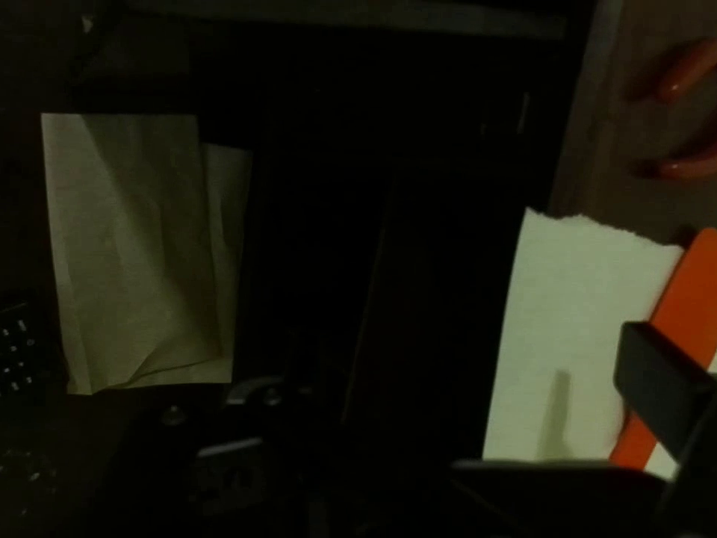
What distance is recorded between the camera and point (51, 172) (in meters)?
0.317

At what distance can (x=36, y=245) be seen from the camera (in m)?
0.321

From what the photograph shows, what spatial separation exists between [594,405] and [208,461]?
167mm

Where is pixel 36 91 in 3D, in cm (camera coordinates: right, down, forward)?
(-17.7, -9.7, 30.6)

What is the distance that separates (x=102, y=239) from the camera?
336 millimetres

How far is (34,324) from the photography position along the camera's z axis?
308 millimetres

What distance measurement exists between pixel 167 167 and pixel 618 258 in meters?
0.270

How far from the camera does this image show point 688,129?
0.684ft

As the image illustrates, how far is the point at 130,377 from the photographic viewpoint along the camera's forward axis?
1.166 ft

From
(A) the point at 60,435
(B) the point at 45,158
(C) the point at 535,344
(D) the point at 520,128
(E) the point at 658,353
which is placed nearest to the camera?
(E) the point at 658,353

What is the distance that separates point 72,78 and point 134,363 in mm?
173

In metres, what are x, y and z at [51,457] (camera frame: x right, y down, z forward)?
(-0.192, 0.119, 0.349)

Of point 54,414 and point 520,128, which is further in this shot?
point 54,414

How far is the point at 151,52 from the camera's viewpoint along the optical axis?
33.1 cm

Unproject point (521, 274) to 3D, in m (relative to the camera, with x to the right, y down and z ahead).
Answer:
(0.054, 0.002, 0.181)

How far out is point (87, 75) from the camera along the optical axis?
317 mm

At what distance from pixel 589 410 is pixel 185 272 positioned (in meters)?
0.262

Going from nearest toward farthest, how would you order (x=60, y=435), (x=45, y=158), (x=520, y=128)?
(x=520, y=128), (x=45, y=158), (x=60, y=435)

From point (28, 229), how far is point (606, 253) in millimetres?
303

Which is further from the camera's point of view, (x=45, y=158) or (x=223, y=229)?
(x=223, y=229)

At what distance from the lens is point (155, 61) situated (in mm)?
333

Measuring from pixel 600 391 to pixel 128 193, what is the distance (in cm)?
28.4
